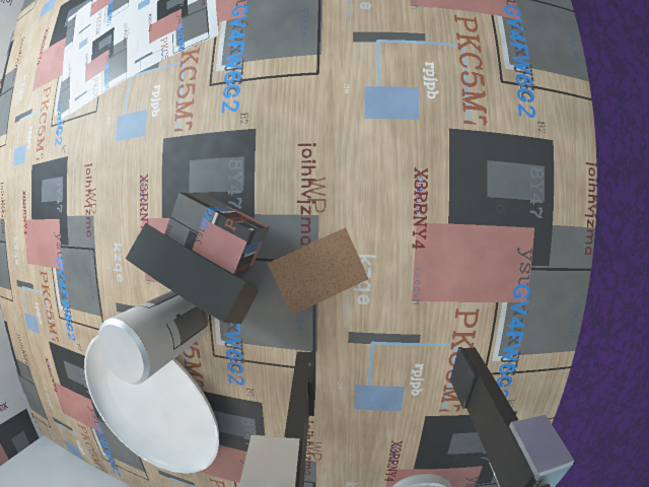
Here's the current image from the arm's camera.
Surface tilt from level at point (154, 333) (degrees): 90
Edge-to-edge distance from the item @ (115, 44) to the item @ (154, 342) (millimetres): 285
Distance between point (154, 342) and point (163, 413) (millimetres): 225
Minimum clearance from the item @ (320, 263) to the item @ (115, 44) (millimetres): 268
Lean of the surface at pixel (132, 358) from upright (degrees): 90
